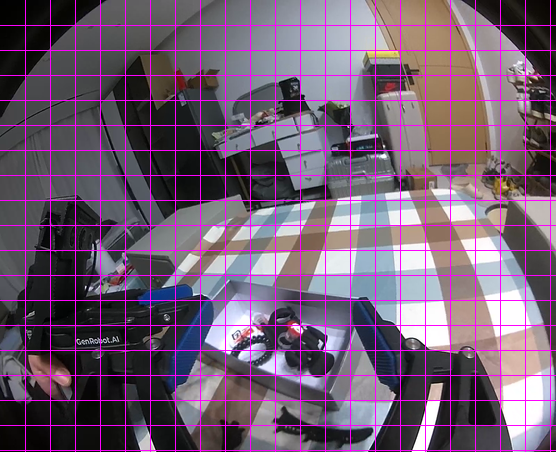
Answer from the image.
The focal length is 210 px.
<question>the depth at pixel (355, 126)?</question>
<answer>Around 1729 mm.</answer>
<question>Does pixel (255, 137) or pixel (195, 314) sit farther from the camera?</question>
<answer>Pixel (255, 137).</answer>
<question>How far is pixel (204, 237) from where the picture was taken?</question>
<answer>Around 594 mm.</answer>
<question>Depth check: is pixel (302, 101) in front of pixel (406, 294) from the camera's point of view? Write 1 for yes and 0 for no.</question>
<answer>0</answer>
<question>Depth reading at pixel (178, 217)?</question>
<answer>Around 802 mm.</answer>
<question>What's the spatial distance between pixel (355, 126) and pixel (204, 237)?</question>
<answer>Around 1803 mm.</answer>
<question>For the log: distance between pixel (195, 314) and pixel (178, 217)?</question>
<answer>Around 822 mm.</answer>
